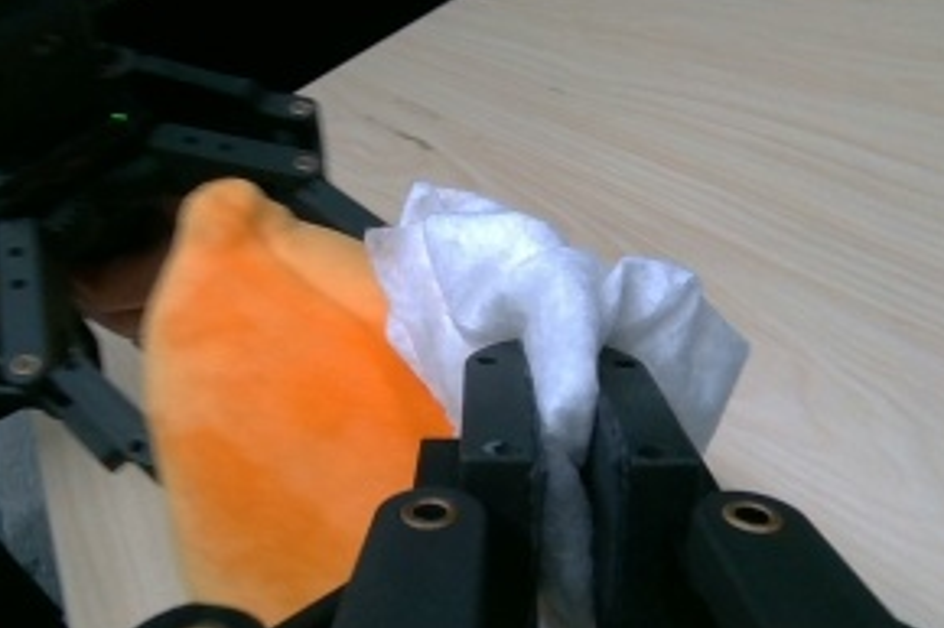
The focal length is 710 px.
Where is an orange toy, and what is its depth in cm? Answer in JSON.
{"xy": [294, 411], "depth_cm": 11.3}
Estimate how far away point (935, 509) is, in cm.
18.9
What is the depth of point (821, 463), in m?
0.208
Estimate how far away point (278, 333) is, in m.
0.119
